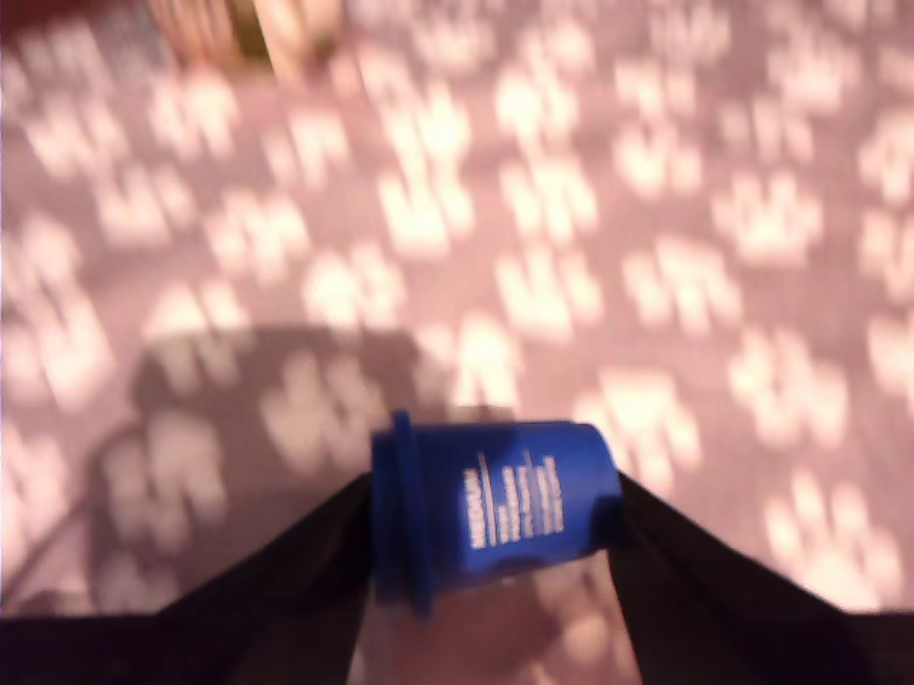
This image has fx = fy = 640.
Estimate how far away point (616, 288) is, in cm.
20.1
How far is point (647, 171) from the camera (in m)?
0.227
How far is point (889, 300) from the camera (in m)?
0.195
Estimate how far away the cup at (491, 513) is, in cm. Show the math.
Physical size ≈ 4.3 cm
Endpoints: (372, 513), (620, 513)
Size in pixels = 620 - 372 = 248 px
Depth = focal length * physical size / size in pixels = 640 * 4.3 / 248 = 11.1 cm
